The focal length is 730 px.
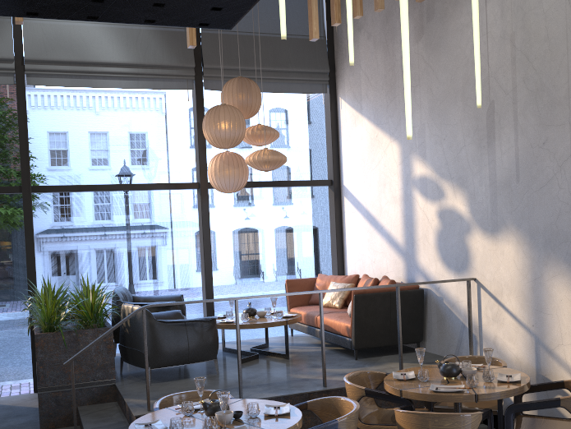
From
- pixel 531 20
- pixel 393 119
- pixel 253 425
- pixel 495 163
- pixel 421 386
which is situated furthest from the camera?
pixel 393 119

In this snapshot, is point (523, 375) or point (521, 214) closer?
point (523, 375)

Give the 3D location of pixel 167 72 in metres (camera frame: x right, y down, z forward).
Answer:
(-1.44, -1.73, 9.12)

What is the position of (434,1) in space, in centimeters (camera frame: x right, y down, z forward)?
(151, -217, 744)

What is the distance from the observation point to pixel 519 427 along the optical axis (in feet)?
16.8

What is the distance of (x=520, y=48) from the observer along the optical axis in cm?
614

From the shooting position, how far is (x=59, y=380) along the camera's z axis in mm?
6880

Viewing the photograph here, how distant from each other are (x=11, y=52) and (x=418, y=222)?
16.4 feet

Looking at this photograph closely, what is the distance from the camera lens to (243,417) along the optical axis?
15.3ft

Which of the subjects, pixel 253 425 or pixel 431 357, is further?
pixel 431 357

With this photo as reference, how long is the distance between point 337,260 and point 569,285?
4453mm

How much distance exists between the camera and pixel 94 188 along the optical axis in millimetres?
8873

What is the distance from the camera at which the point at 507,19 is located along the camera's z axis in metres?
6.30

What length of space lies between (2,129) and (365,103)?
1619cm

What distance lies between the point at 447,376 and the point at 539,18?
9.79ft

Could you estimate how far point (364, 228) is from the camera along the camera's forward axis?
919 centimetres

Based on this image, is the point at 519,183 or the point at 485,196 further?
the point at 485,196

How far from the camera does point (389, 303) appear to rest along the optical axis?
24.8ft

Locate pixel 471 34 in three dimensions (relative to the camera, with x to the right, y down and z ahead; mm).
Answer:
(1748, -1687, 6818)

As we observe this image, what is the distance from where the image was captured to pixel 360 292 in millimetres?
7483

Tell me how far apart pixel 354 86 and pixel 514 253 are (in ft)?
12.4

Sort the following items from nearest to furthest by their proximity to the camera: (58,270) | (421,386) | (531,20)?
(421,386), (531,20), (58,270)

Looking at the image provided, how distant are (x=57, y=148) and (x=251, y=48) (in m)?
17.3
